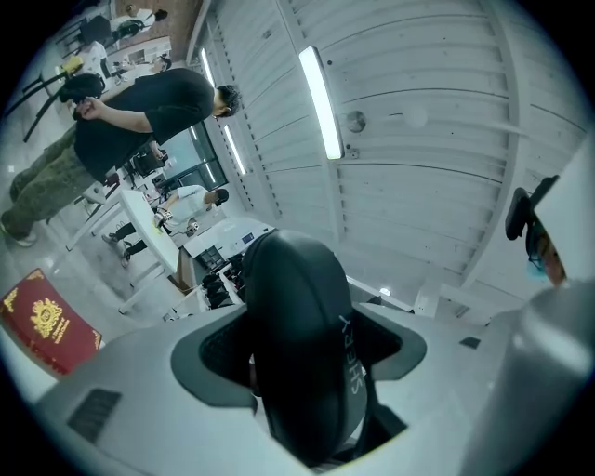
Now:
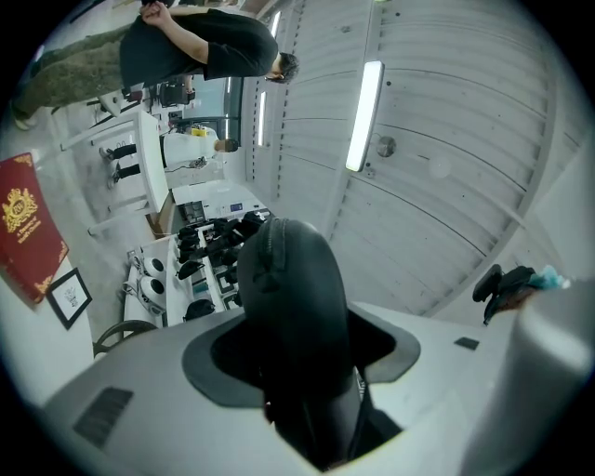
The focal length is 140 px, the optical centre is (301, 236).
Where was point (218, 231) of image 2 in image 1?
[236, 267]
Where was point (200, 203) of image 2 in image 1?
[214, 247]
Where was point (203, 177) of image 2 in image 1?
[206, 223]
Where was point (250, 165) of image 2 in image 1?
[244, 195]
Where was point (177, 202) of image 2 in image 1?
[192, 255]
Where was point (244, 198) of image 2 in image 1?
[251, 227]
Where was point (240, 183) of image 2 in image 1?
[242, 215]
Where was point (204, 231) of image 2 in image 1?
[226, 272]
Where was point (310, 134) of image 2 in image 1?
[283, 144]
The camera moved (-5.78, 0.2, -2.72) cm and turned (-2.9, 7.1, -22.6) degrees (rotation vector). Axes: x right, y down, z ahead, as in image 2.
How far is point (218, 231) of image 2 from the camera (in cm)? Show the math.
Same point in image 1: (236, 267)
Lens distortion: too large to triangulate
Depth ≈ 153.6 cm
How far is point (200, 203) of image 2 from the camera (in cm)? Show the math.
Same point in image 1: (214, 247)
Lens distortion: too large to triangulate
Depth ≈ 382.7 cm
